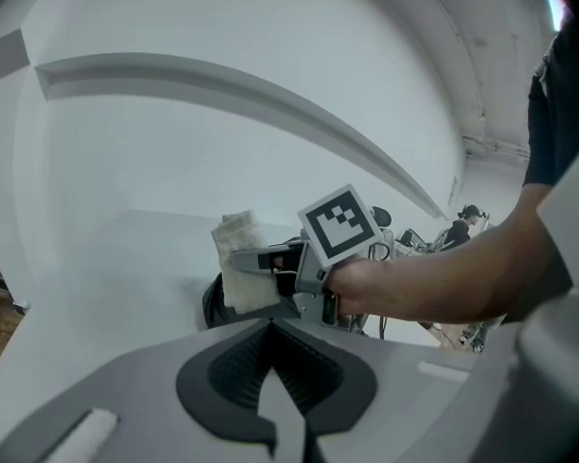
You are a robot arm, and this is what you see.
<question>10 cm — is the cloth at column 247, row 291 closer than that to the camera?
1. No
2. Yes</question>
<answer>1</answer>
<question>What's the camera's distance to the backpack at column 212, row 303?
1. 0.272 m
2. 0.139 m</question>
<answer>1</answer>
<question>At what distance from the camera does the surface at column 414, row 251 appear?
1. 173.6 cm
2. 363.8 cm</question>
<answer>1</answer>
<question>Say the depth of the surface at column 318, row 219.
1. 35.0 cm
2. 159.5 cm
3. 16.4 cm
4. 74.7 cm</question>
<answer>3</answer>
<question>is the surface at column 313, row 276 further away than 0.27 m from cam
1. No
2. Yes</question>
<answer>1</answer>
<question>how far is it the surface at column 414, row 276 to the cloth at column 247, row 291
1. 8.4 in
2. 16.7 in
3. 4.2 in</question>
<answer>1</answer>
